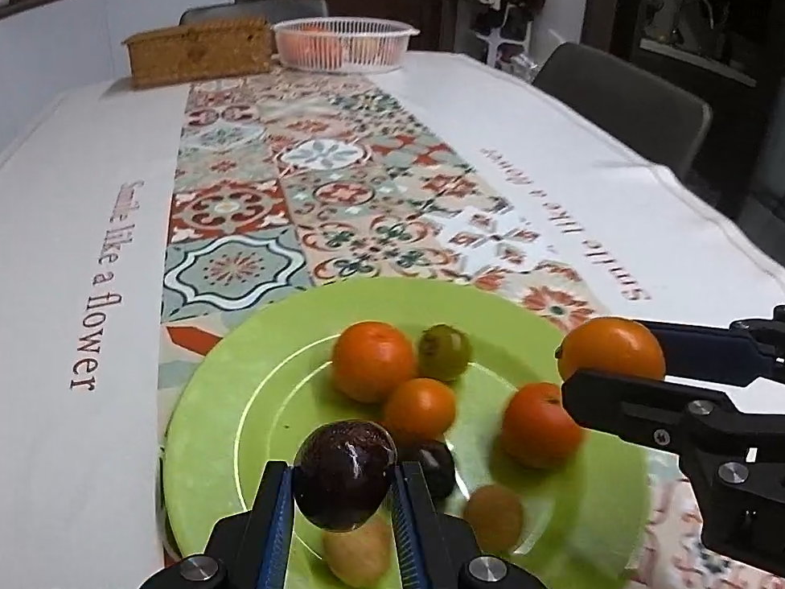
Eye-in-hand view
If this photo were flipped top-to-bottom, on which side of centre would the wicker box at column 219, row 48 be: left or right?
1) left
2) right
1
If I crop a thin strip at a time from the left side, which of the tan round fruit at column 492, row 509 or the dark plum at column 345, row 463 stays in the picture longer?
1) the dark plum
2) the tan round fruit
2
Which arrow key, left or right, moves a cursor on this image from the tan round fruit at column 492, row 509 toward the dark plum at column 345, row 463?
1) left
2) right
1
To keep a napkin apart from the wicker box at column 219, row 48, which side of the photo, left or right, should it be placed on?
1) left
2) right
2
